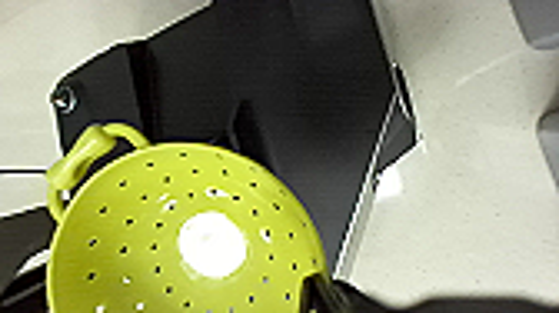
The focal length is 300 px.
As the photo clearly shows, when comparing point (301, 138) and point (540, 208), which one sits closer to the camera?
point (301, 138)

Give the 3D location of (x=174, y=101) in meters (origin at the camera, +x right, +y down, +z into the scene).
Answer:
(-0.192, -0.101, 0.555)

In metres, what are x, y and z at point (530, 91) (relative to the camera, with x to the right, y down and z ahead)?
(0.497, -0.128, 0.592)

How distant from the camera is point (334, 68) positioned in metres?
0.416

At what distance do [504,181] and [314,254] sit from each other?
660mm

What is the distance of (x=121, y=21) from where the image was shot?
0.871m

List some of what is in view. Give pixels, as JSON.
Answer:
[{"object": "loop handle", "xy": [74, 161]}]

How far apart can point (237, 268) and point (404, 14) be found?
2.188ft

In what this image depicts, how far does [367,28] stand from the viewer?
40.2 centimetres

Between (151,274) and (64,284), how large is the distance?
0.119ft

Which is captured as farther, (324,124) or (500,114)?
(500,114)

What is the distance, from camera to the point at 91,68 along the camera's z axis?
580 mm

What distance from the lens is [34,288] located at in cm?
13.2

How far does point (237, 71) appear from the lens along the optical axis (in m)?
0.462

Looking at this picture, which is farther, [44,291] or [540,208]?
[540,208]

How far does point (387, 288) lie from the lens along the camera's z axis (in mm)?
721

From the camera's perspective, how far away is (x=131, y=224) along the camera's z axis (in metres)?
0.148
